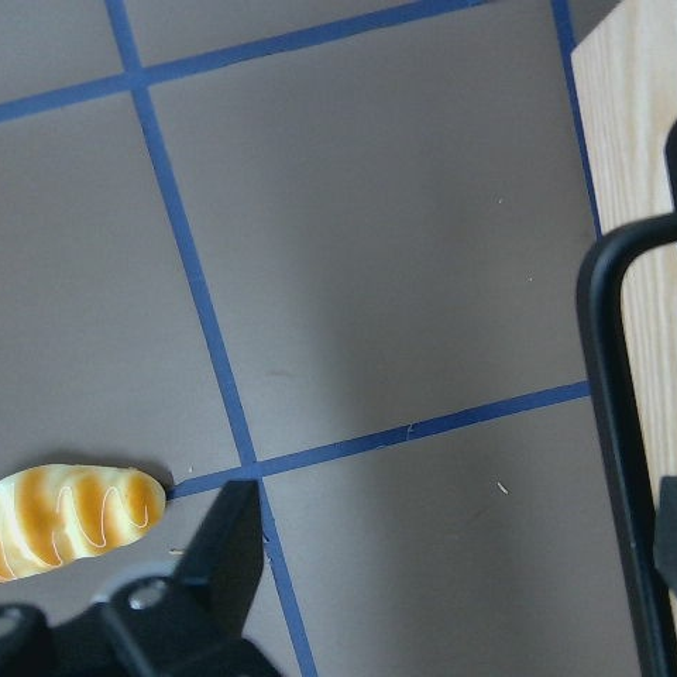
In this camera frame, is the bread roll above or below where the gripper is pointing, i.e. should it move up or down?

down

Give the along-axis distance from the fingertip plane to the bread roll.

0.177 metres

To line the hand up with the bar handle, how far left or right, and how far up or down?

0.036 metres to the right; 0.017 metres up

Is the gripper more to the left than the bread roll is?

no

